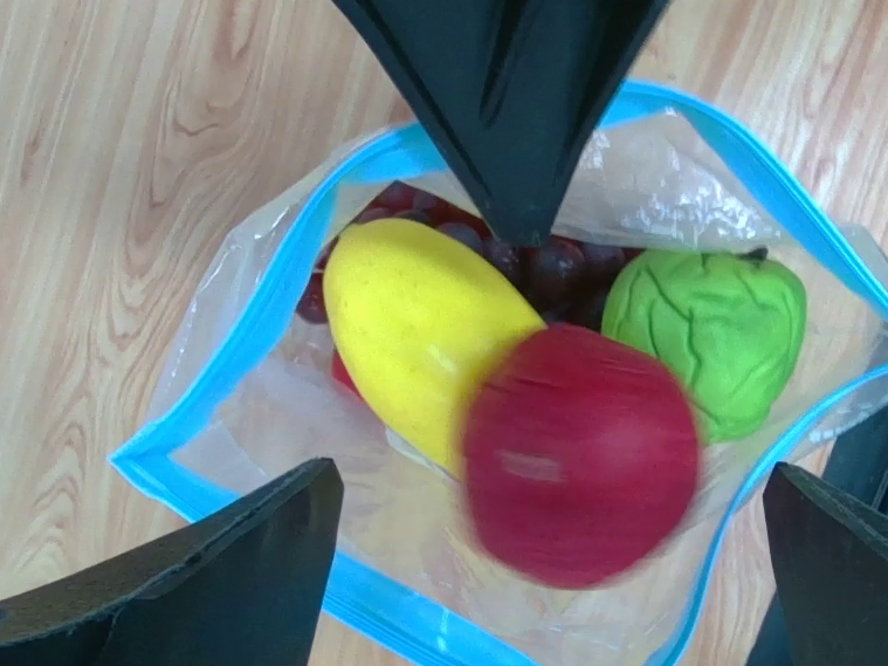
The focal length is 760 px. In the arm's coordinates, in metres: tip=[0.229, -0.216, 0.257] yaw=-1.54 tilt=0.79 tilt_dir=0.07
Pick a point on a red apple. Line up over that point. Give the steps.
Red apple: pixel (579, 457)
Where the gripper would land: (560, 453)
Error right in the image ≈ 0.005 m
Error up in the image ≈ 0.000 m
Image right, in the arm's axes = (cos(yaw), sin(yaw)) = (cos(-1.54), sin(-1.54)) = (0.031, -1.000)
Image up, in the arm's axes = (-sin(yaw), cos(yaw)) = (1.000, 0.031)
Move = error right * image right + error up * image up = 0.005 * (0.031, -1.000) + 0.000 * (1.000, 0.031) = (0.000, -0.005) m
Target = tip + move = (0.229, -0.216) + (0.000, -0.005) = (0.229, -0.221) m
Distance to move = sqrt(0.000^2 + (-0.005)^2) = 0.005 m
Lined up already (within 0.02 m)? 0.005 < 0.02, so yes
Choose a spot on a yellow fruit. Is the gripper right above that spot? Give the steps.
Yellow fruit: pixel (412, 318)
Where the gripper would land: (560, 453)
Error right in the image ≈ -0.044 m
Error up in the image ≈ 0.032 m
Image right, in the arm's axes = (cos(yaw), sin(yaw)) = (cos(-1.54), sin(-1.54)) = (0.031, -1.000)
Image up, in the arm's axes = (-sin(yaw), cos(yaw)) = (1.000, 0.031)
Move = error right * image right + error up * image up = -0.044 * (0.031, -1.000) + 0.032 * (1.000, 0.031) = (0.031, 0.045) m
Target = tip + move = (0.229, -0.216) + (0.031, 0.045) = (0.260, -0.171) m
Distance to move = sqrt(0.031^2 + 0.045^2) = 0.055 m
Lined up (within 0.02 m)? 0.055 >= 0.02, so no
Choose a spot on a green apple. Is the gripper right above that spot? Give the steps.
Green apple: pixel (715, 321)
Where the gripper would land: (560, 453)
Error right in the image ≈ 0.044 m
Error up in the image ≈ 0.033 m
Image right, in the arm's axes = (cos(yaw), sin(yaw)) = (cos(-1.54), sin(-1.54)) = (0.031, -1.000)
Image up, in the arm's axes = (-sin(yaw), cos(yaw)) = (1.000, 0.031)
Move = error right * image right + error up * image up = 0.044 * (0.031, -1.000) + 0.033 * (1.000, 0.031) = (0.034, -0.043) m
Target = tip + move = (0.229, -0.216) + (0.034, -0.043) = (0.263, -0.259) m
Distance to move = sqrt(0.034^2 + (-0.043)^2) = 0.055 m
Lined up (within 0.02 m)? 0.055 >= 0.02, so no
